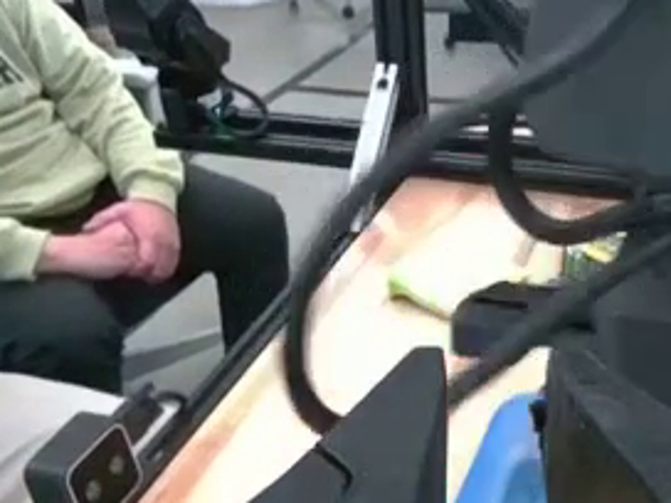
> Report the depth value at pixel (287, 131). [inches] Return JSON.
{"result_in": 32.7}
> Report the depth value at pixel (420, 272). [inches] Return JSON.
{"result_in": 23.4}
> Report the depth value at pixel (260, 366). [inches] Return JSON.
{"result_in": 20.9}
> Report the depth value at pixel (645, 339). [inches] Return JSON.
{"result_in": 8.3}
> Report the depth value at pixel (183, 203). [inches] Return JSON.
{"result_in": 51.8}
